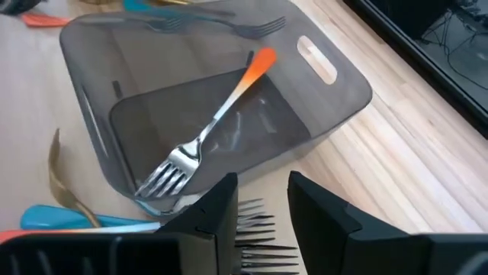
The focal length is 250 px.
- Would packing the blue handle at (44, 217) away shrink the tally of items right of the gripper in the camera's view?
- no
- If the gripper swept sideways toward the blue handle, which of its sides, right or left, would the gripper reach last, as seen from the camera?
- left
